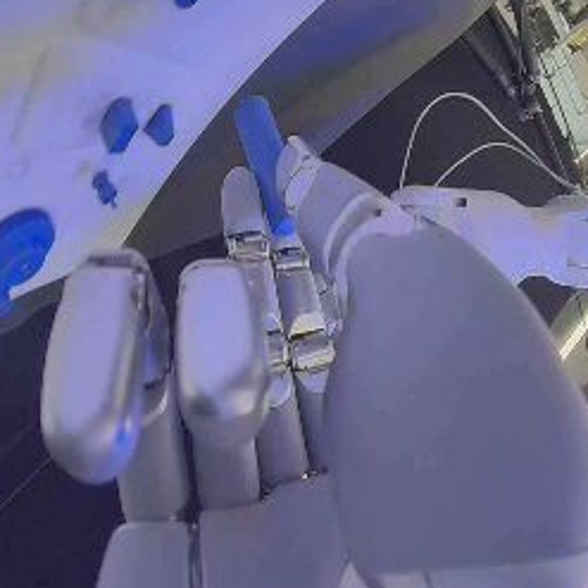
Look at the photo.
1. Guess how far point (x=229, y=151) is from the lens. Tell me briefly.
In camera coordinates, point (x=229, y=151) has a depth of 35.9 centimeters.
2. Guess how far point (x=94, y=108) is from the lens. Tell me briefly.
In camera coordinates, point (x=94, y=108) has a depth of 15.9 centimeters.
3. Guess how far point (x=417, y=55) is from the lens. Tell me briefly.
In camera coordinates, point (x=417, y=55) has a depth of 46.4 centimeters.
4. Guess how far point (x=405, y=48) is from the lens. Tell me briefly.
In camera coordinates, point (x=405, y=48) has a depth of 40.6 centimeters.
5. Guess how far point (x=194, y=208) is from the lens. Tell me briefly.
In camera coordinates, point (x=194, y=208) has a depth of 43.0 centimeters.
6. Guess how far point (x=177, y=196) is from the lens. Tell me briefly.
In camera coordinates, point (x=177, y=196) has a depth of 36.2 centimeters.
